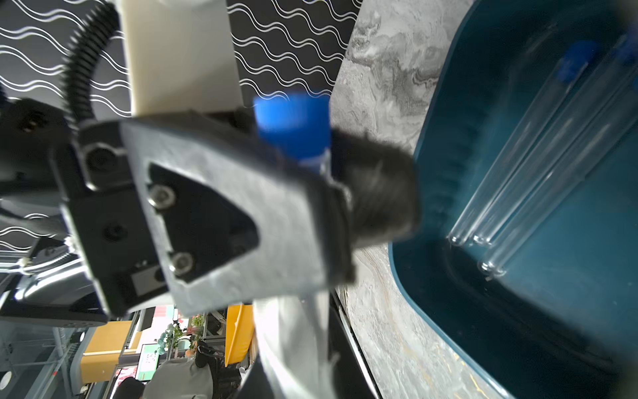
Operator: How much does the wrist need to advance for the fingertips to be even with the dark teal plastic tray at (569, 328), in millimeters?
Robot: about 33 millimeters
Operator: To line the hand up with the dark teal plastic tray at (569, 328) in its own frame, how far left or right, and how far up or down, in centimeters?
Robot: 16.8 centimeters right / 4.9 centimeters down
